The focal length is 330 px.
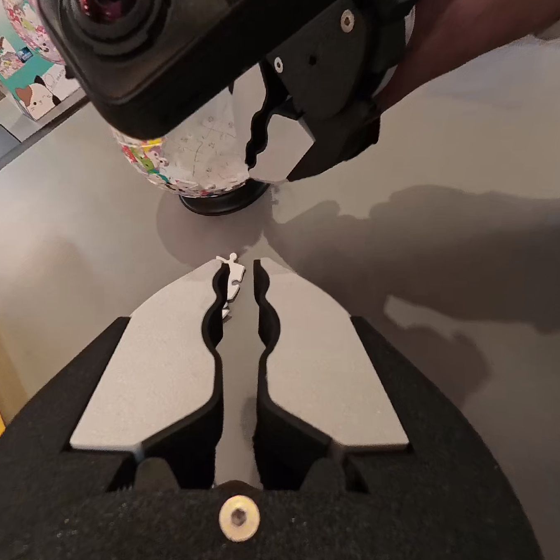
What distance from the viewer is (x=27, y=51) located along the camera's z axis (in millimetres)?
382

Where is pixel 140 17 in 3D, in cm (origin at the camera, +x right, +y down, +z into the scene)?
(-3.3, -6.0, 7.4)

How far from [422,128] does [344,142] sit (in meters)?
0.186

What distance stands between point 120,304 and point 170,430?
0.218 m

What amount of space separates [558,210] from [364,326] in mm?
217

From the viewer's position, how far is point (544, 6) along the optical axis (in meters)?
0.130

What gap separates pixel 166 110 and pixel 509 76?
33.5 cm

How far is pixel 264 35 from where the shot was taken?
0.088 m

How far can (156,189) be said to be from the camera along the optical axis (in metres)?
0.312

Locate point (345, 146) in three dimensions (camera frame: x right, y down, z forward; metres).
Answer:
(0.027, -0.058, 0.150)

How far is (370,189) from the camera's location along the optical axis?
0.885 ft

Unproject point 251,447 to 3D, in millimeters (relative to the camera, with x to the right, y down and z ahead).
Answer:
(-18, 96, 188)

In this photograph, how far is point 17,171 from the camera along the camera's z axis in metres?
0.371

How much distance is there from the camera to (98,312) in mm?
251

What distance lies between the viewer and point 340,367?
0.081m

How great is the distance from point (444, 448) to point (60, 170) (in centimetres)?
43.5

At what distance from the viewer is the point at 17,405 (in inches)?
8.67

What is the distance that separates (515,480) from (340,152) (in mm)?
173
